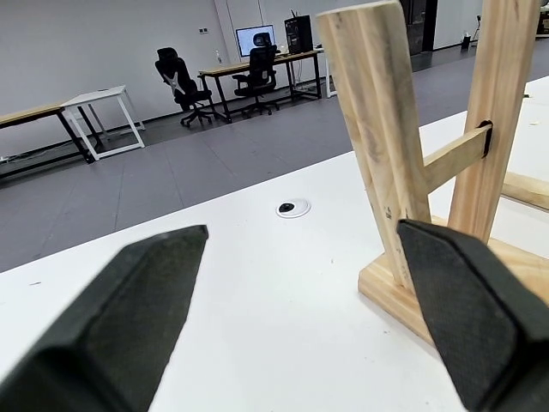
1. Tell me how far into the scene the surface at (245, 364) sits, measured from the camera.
approximately 24.4cm
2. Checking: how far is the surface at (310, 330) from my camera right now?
approximately 26.3cm
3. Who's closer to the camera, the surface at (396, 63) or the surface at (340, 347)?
the surface at (396, 63)
